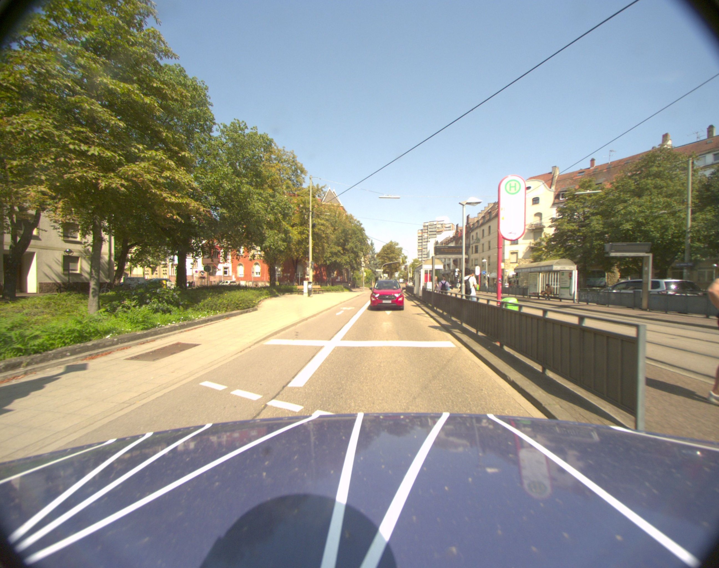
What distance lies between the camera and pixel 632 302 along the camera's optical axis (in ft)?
41.1

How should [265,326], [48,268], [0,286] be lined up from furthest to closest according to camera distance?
[48,268] → [0,286] → [265,326]

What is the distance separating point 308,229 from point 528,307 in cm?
2031

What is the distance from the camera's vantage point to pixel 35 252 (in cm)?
2058

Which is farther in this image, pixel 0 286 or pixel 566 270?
pixel 0 286

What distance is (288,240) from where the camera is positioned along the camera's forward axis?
2034 cm

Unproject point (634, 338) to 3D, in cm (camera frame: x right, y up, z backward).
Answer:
(902, -171, -832)

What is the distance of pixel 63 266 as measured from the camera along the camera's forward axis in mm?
22450

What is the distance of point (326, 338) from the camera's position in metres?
7.46

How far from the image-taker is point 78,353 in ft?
16.3

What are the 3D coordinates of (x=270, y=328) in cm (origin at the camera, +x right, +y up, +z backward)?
(-306, -139, -850)

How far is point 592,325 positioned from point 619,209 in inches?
844

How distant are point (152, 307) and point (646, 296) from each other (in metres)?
20.5

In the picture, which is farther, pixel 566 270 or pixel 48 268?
pixel 48 268

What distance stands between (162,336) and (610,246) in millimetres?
37219

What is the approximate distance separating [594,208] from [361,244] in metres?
26.4

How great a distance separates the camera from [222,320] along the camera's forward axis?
8915 millimetres

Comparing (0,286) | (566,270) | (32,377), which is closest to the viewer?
(32,377)

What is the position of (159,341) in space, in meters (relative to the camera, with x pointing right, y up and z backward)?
(-5.12, -1.39, -6.43)

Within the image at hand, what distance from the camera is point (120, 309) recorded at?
8229mm

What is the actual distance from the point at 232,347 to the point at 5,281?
87.3 feet

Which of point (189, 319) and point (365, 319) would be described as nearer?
point (189, 319)

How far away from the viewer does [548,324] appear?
35.9ft
